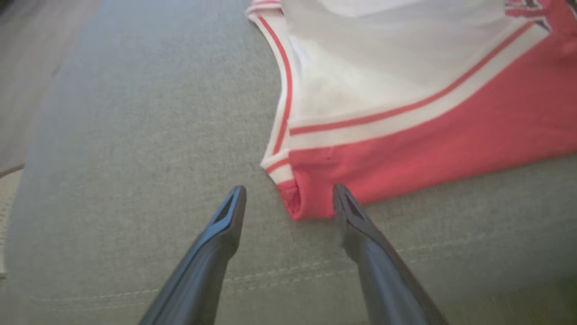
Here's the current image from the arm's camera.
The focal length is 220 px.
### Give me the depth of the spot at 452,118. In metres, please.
0.115 m

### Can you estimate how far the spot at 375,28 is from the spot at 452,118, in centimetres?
7.5 cm

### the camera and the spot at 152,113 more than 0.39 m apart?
no

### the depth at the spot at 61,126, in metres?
0.180 m

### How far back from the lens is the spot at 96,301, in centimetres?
12.6 cm

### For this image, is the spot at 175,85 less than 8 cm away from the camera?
no

